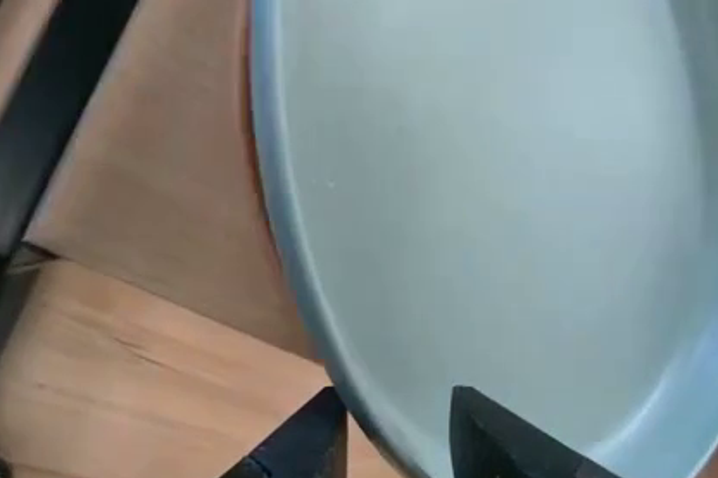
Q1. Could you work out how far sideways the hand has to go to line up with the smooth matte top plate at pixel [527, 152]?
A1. right 4cm

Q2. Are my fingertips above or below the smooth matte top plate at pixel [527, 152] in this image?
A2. below

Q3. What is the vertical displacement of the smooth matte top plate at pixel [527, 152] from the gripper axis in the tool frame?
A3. up 5cm

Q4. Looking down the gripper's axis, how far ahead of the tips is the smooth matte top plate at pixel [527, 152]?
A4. approx. 6cm

